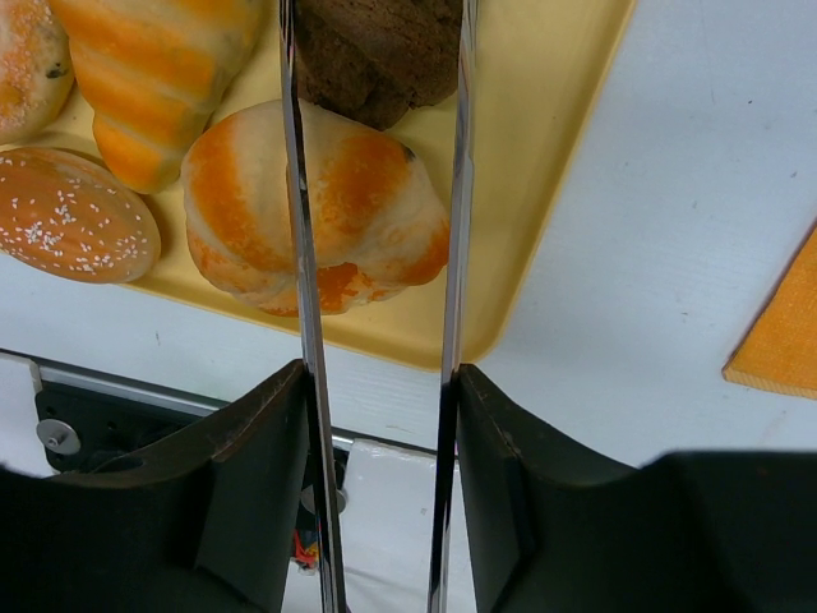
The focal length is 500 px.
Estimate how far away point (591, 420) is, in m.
0.278
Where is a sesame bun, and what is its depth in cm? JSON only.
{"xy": [70, 217], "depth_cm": 21.0}
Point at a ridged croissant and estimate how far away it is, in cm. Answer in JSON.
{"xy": [153, 77], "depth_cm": 18.2}
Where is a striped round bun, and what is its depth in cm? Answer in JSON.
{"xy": [369, 204], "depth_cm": 17.4}
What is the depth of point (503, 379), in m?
0.272
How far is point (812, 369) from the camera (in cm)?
24.3
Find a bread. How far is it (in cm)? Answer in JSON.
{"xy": [377, 51], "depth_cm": 16.2}
